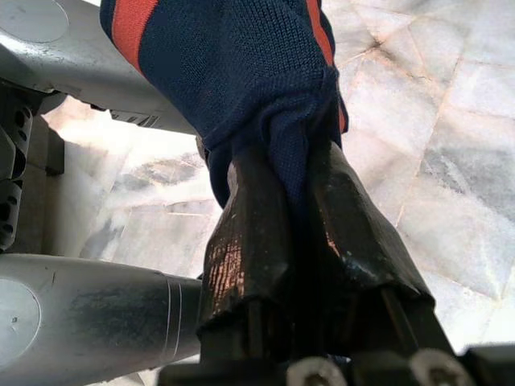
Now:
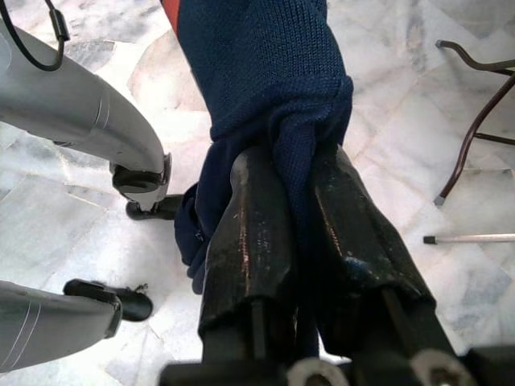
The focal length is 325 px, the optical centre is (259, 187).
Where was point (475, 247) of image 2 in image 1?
out of view
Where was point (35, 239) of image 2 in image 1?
[157, 263]
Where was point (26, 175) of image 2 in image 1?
[132, 208]
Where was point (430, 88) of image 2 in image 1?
out of view
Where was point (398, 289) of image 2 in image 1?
on the gripper
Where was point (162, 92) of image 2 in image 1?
hidden
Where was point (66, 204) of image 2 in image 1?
[172, 223]
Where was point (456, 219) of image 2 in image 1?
out of view
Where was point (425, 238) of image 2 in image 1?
out of view
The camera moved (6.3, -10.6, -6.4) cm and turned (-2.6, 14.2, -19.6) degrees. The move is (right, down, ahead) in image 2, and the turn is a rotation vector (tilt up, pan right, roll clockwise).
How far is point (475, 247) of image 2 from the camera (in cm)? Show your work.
Same point in image 1: out of view, so can't triangulate
Depth ≈ 97.5 cm
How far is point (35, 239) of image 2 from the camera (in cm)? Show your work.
Same point in image 1: (157, 263)
Lens distortion: small
Corrected for the turn = (157, 263) rotated by (2.6, -14.2, 19.6) degrees = (41, 199)
Disparity in y = 199 - 239 = -40 px
Pixels from centre = 199 - 187 = 12 px
Depth = (focal length · move down - pixels from centre · move ahead) / disparity = (325 · (-10.6) - 12 · (-6.4)) / (-40) = (-3445 - (-76.8)) / (-40) = -3368.2 / (-40) = 84.2 cm
